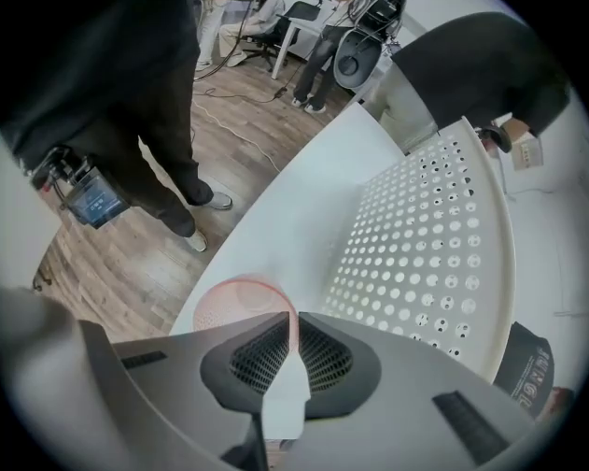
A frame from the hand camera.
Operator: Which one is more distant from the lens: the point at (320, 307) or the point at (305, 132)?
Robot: the point at (305, 132)
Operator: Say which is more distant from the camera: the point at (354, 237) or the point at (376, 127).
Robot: the point at (376, 127)
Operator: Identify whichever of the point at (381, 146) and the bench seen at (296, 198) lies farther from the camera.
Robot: the point at (381, 146)
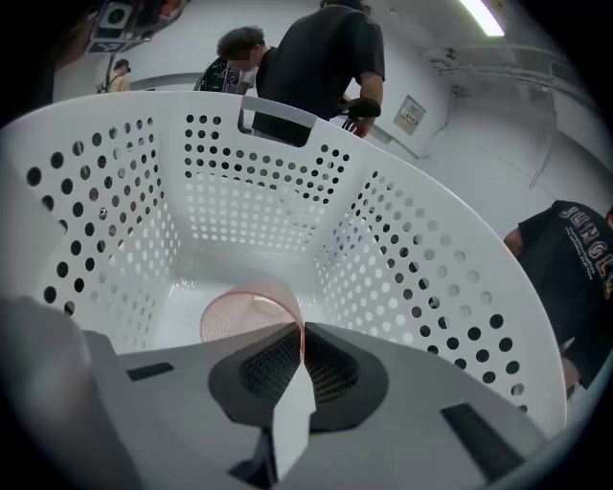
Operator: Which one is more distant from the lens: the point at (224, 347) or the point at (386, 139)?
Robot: the point at (386, 139)
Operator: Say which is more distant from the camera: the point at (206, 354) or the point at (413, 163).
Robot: the point at (413, 163)
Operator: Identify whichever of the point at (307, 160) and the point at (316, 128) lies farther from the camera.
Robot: the point at (307, 160)
